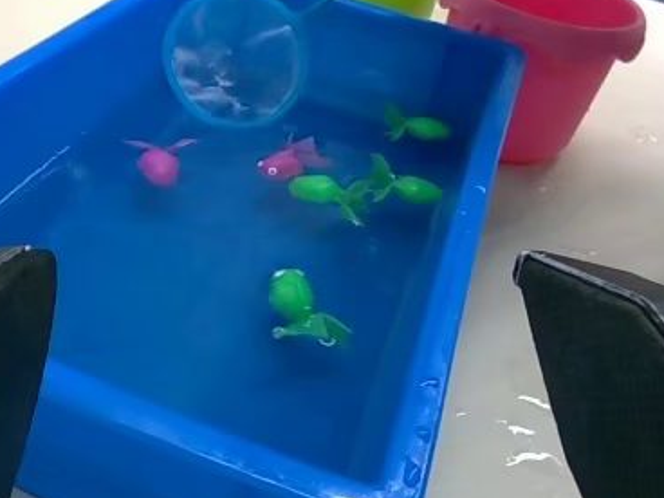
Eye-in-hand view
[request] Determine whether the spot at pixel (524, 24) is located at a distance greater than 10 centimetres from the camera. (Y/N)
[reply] Y
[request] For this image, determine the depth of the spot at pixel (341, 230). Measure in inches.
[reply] The camera is 12.3 inches from the spot at pixel (341, 230).
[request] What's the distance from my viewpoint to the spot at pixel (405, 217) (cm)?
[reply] It's 32.8 centimetres away.
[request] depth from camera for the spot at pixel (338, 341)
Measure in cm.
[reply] Maybe 25.8 centimetres.
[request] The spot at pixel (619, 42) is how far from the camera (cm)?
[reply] 33.8 centimetres from the camera.
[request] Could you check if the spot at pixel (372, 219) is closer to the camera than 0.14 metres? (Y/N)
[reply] N
